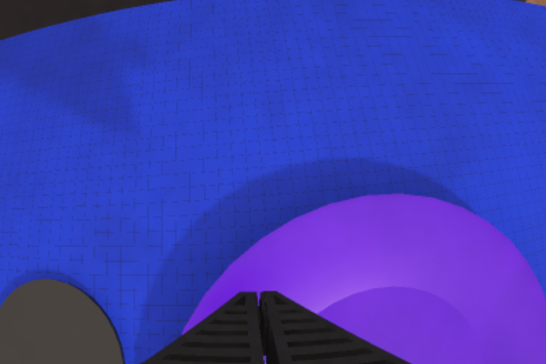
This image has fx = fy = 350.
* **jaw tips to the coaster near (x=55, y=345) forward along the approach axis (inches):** 1.8
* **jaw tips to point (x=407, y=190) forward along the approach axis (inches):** 3.2
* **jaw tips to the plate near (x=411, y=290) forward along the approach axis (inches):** 1.8
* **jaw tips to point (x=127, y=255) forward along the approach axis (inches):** 3.0
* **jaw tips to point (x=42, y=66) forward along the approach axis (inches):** 6.3
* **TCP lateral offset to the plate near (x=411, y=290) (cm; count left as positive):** -8.9
